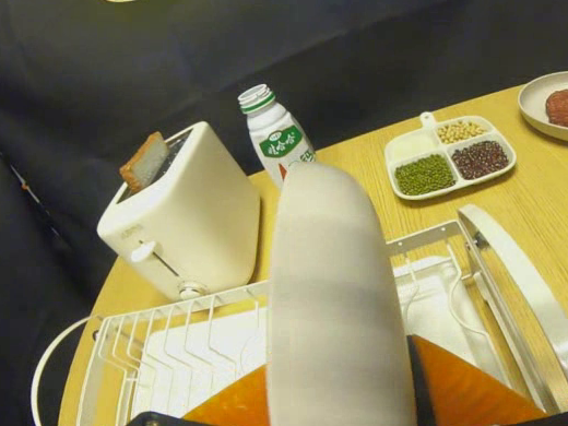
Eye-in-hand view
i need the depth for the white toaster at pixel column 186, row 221 332 millimeters
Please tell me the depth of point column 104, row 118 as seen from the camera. 637 millimeters
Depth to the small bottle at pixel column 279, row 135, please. 353 millimeters
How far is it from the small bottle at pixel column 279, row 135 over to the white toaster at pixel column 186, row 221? 132 millimeters
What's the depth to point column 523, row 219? 293 millimeters
